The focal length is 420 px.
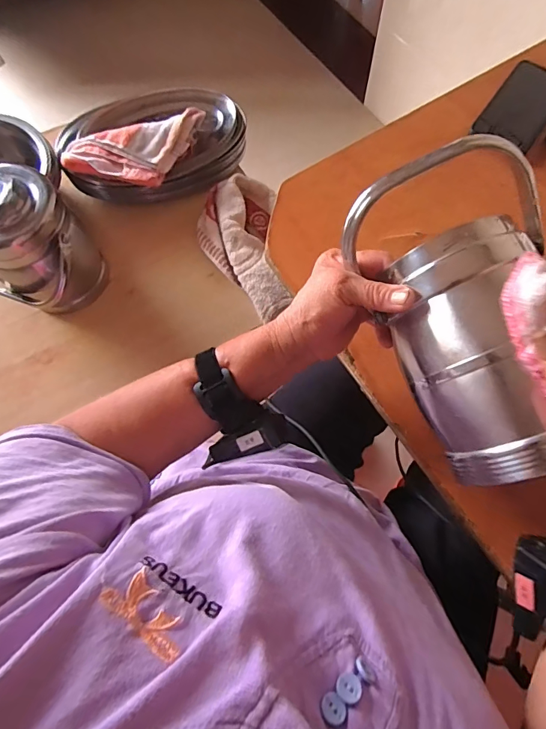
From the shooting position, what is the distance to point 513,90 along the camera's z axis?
0.518 m

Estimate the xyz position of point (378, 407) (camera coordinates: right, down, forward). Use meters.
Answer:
(0.110, 0.041, 0.425)

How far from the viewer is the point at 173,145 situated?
683 millimetres

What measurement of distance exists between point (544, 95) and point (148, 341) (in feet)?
2.230

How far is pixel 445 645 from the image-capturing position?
0.295m

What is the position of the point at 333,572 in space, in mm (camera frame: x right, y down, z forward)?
(39, 130, 272)

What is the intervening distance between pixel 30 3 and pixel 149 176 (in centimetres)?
140.3

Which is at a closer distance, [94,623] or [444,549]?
[94,623]

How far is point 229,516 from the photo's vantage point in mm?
281

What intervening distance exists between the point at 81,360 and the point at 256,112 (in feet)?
4.501

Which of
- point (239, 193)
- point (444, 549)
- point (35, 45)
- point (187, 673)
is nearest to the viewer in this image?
point (187, 673)

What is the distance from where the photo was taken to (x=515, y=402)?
0.307 meters

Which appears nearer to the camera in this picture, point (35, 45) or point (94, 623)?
point (94, 623)

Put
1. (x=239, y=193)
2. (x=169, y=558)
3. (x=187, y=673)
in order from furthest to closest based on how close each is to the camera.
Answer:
(x=239, y=193), (x=169, y=558), (x=187, y=673)

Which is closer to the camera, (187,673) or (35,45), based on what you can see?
(187,673)

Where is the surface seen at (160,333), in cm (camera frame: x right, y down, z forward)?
(-18.2, -5.6, 69.9)

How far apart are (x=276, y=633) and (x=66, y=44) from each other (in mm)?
1977

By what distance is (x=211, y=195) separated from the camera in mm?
729

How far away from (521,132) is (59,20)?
69.17 inches

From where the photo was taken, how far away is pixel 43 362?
68.0 cm

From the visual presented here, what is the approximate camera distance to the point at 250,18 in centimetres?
148.3

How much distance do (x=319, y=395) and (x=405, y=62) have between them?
3.740 feet

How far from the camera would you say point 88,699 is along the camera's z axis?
0.169m
